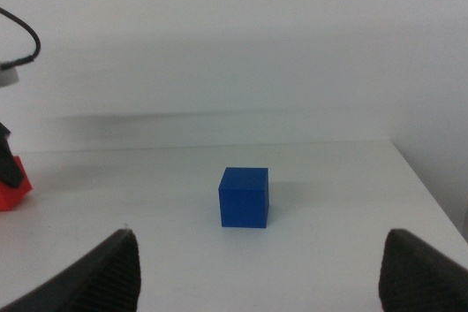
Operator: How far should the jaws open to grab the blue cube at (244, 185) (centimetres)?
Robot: Something like 5.3 centimetres.
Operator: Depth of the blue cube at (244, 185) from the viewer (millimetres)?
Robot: The blue cube at (244, 185) sits about 425 millimetres away.
